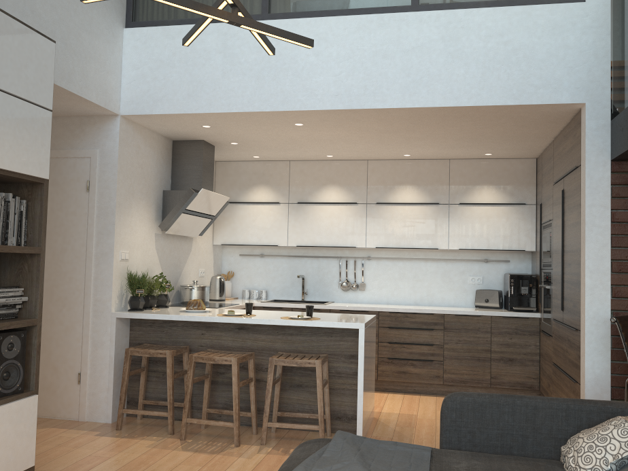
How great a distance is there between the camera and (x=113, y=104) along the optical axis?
4.68 meters

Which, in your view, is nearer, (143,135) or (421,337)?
(143,135)

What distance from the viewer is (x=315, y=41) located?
448cm

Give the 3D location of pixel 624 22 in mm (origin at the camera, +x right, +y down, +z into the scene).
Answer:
(2022, -1386, 3908)

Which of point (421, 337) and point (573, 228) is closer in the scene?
point (573, 228)

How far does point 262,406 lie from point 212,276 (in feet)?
6.83

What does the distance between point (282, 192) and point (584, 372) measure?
3672 mm

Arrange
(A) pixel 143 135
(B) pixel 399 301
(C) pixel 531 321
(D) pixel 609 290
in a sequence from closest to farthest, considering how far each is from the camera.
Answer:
(D) pixel 609 290, (A) pixel 143 135, (C) pixel 531 321, (B) pixel 399 301

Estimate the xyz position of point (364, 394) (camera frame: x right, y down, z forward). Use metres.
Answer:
(0.37, 1.15, 4.35)

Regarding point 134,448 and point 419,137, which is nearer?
point 134,448

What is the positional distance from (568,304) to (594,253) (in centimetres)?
65

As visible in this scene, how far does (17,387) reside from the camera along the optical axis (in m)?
3.23

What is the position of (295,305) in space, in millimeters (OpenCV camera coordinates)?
(-193, 725, 6244)

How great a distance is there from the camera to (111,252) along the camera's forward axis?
472 cm

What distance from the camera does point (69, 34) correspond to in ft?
13.5

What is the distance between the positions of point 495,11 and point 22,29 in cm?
304

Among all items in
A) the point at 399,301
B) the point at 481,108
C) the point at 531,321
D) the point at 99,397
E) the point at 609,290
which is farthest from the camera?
the point at 399,301

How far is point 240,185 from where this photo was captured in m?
6.74

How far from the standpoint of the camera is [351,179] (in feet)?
21.3

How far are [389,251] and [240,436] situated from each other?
3.10 meters

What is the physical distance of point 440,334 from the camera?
594 cm

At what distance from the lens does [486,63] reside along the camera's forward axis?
4218 mm

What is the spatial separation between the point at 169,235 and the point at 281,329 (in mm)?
1686
